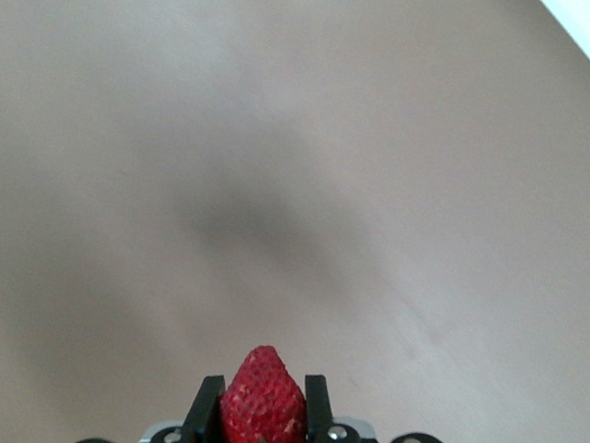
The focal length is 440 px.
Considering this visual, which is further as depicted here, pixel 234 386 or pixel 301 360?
pixel 301 360

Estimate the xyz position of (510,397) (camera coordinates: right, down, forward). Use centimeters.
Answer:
(15.4, 12.5, 30.2)

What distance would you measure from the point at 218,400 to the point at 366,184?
219 millimetres

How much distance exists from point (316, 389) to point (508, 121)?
26.6 centimetres

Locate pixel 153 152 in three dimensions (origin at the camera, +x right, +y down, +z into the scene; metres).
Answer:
(-0.113, -0.055, 0.348)

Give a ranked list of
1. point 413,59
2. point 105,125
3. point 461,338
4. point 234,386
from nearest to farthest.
1. point 234,386
2. point 461,338
3. point 413,59
4. point 105,125

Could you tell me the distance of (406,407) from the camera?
0.31m

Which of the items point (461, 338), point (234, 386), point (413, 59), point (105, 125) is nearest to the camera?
point (234, 386)

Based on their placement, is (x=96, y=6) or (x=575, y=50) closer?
(x=575, y=50)

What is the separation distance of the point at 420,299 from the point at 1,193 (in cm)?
34.8

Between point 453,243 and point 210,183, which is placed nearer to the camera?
point 453,243

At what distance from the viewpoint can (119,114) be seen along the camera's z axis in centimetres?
35.4

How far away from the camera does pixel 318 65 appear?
33.8cm

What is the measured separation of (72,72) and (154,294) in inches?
7.71

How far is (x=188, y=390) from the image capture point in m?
0.33

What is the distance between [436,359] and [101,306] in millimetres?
260

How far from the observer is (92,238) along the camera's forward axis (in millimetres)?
347

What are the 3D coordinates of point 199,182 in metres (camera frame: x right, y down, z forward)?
(-0.075, -0.030, 0.341)

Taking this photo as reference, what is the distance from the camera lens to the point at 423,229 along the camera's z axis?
1.050ft

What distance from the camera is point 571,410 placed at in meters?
0.30

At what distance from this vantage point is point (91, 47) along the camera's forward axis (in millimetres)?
361

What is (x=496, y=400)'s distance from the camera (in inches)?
11.93

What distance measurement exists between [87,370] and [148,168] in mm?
168
